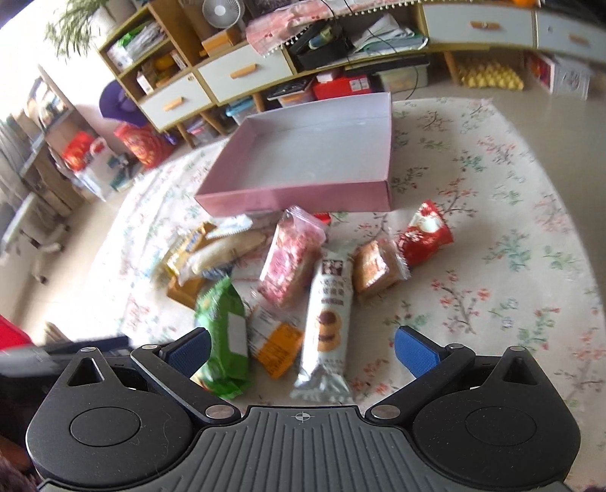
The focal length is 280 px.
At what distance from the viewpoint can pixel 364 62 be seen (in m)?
0.840

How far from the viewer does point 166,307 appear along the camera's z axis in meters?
0.330

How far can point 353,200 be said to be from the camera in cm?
28.5

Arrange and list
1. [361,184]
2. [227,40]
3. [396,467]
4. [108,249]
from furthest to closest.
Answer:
[227,40] > [108,249] > [361,184] > [396,467]

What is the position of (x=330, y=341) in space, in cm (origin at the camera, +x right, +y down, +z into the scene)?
(2.0, 6.1, 21.0)

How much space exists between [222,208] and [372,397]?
28.5cm

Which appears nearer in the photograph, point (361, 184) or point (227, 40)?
point (361, 184)

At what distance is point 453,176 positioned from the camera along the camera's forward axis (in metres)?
0.277

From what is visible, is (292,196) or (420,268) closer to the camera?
(420,268)

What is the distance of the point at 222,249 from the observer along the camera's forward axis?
0.285 m

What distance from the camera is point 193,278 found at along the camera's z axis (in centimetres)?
30.7

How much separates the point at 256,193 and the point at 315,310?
15.9 centimetres

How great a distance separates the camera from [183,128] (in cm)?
122.0

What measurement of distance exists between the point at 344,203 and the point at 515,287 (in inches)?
7.49

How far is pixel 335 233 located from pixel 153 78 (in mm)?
1315

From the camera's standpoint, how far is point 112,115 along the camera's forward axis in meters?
1.063

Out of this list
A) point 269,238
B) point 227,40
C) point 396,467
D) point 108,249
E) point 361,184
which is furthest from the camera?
point 227,40

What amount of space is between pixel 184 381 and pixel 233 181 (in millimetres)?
383

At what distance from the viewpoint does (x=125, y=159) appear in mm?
1454

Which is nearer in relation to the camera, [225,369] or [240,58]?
[225,369]

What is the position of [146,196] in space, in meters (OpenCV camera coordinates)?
(-0.331, -0.137, 0.520)

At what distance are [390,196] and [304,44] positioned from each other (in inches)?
34.98

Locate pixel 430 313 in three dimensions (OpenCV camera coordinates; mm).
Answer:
(105, 43, 216)
